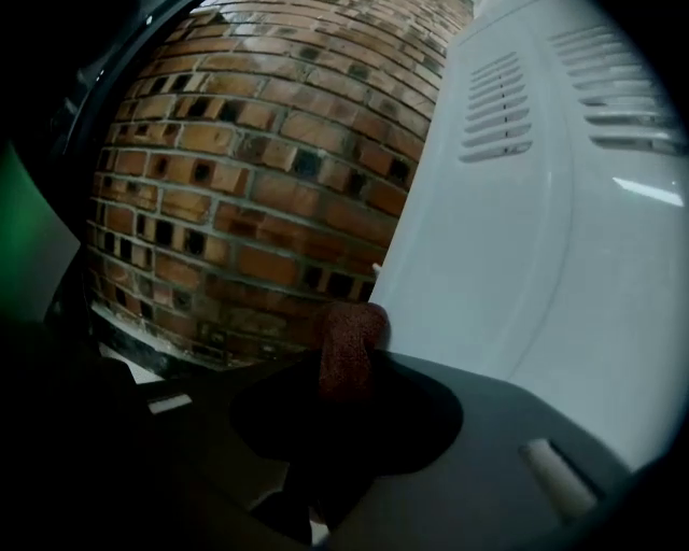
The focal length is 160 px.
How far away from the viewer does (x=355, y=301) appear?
0.317 m

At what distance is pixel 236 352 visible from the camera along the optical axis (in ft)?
0.933

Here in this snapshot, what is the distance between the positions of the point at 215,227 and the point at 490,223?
0.332 m

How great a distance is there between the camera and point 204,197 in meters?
0.202

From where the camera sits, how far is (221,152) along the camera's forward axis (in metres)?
0.189

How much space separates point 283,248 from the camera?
0.259m

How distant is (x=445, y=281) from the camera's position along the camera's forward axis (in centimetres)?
8.4

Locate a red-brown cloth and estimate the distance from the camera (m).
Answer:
[347, 344], 0.088 m

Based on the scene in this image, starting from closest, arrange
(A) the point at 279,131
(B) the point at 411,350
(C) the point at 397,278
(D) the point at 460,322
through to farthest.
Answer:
1. (D) the point at 460,322
2. (B) the point at 411,350
3. (C) the point at 397,278
4. (A) the point at 279,131

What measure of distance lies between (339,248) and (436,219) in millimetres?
197

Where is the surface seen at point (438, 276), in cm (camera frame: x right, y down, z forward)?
(5.5, 0.3, 8.9)

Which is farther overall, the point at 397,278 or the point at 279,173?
the point at 279,173

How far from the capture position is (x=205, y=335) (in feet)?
0.848

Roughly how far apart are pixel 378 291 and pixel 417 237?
0.057 m

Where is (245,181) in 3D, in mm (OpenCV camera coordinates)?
(-160, -143, 215)

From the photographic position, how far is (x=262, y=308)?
27.5cm

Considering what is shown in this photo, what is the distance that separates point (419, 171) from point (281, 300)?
279 mm

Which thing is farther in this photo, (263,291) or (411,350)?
(263,291)
